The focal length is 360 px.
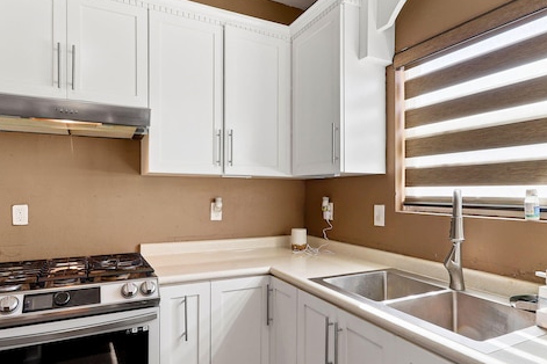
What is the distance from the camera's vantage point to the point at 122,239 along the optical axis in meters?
2.25

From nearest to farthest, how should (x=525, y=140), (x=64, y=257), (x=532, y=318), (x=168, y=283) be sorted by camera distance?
1. (x=532, y=318)
2. (x=525, y=140)
3. (x=168, y=283)
4. (x=64, y=257)

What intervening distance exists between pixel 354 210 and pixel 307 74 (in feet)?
3.04

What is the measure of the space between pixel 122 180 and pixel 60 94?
0.64 m

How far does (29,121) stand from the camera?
1768 millimetres

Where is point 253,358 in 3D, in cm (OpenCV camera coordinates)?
(-11, 99, 196)

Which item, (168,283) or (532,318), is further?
(168,283)

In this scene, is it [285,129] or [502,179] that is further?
[285,129]

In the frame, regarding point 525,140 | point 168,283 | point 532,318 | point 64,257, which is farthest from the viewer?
point 64,257

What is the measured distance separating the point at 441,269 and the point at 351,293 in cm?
56

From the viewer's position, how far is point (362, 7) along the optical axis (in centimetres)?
201

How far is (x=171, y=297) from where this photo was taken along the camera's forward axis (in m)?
1.77

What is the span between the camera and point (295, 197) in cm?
287

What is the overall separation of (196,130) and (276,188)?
0.88 m

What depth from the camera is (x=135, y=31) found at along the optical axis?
1994 mm

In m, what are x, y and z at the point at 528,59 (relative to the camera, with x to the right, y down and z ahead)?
(1.04, -0.50, 1.47)

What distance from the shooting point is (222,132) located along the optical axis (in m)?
2.22

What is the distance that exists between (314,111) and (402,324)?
1403 millimetres

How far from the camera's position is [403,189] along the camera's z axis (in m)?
2.06

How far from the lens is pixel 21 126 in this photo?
188cm

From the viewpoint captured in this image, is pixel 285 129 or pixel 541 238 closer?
pixel 541 238

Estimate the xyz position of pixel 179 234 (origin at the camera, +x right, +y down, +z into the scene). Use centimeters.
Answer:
(-64, 36, 242)

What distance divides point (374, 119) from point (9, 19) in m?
1.92
